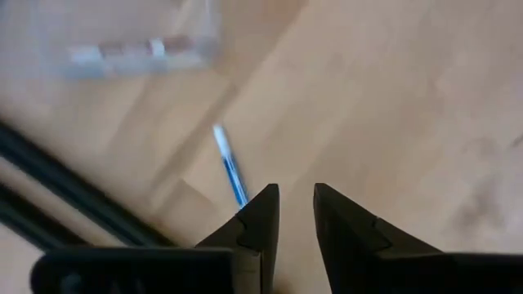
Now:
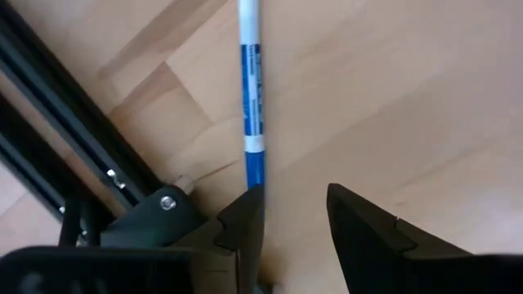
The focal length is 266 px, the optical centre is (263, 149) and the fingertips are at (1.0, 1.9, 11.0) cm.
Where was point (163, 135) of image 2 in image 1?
[187, 225]
